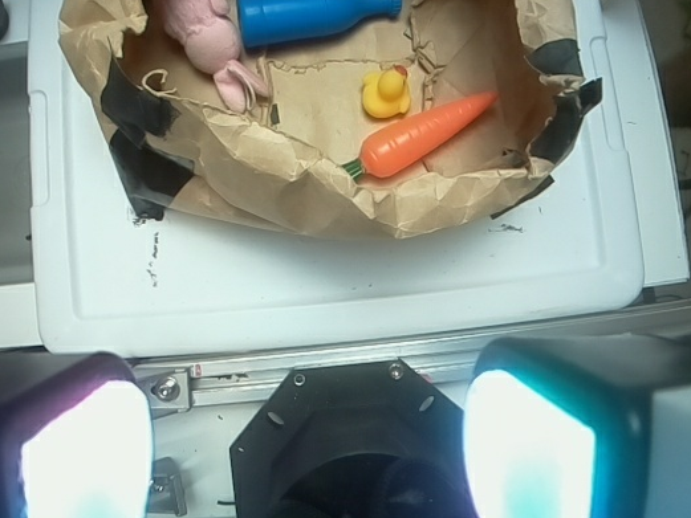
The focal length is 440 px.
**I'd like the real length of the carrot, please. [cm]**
My estimate is 10.0 cm.

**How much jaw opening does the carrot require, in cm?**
Around 2.5 cm, I'd say.

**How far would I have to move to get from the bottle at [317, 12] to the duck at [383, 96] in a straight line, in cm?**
I get 6.9 cm.

